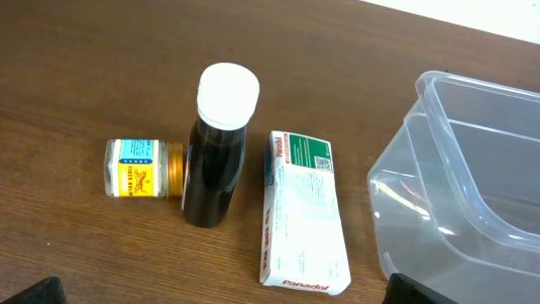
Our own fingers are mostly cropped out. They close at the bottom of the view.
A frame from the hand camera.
Query: Must the jaws be moved left so they line up with the container at (459,176)?
Result: No
Query: How much does the wrist need to advance for the fingertips to be even with the white cap (centimetres)? Tell me briefly.
Result: Approximately 9.2 centimetres.
Query: Please give the horizontal and the vertical move that line up the jaws with the white cap. [centimetres] Tell me briefly.
Result: That's 0.1 centimetres right and 4.0 centimetres up.
Query: After going 4 centimetres forward, am I still short of the container at (459,176)?
Result: Yes
Query: 36 centimetres forward along the gripper axis — would that still leave it short of the green label?
Result: No
Query: From the wrist camera, does the green label show up left or right of the gripper? Tell me briefly.
Result: Right!
Query: Tell me whether the jaws would still fall short of the small yellow-labelled jar once pushed 7.9 centimetres along their axis.
Result: Yes
Query: What's the sideways correction so the jaws line up with the small yellow-labelled jar (centimetres)? Tell me briefly.
Result: Should be 5.4 centimetres left.
